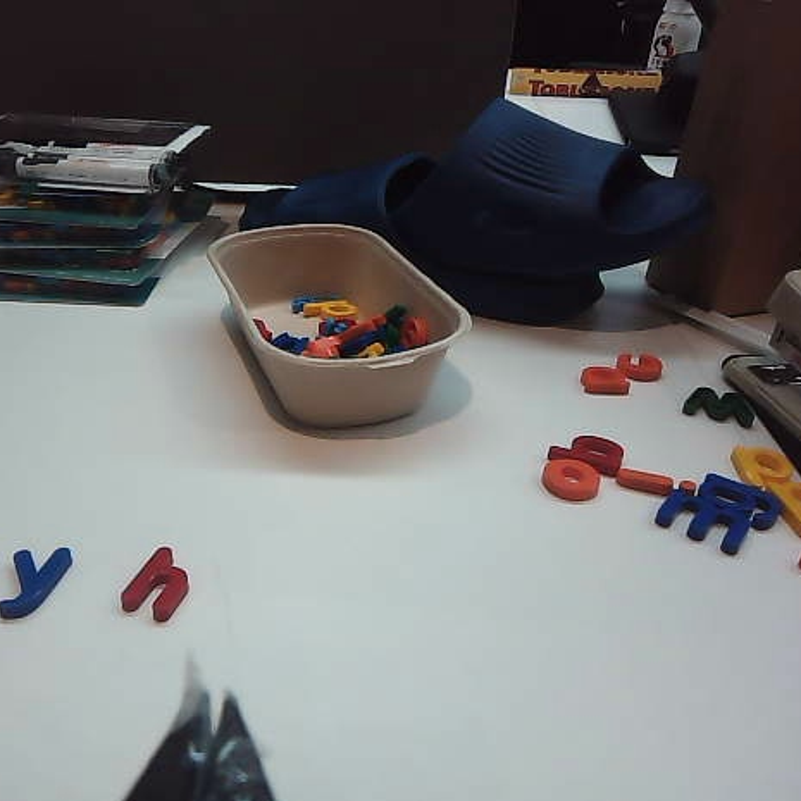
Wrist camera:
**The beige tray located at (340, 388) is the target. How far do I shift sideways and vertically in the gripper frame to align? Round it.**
right by 0.03m and down by 0.10m

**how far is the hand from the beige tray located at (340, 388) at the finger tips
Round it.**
approximately 0.28m

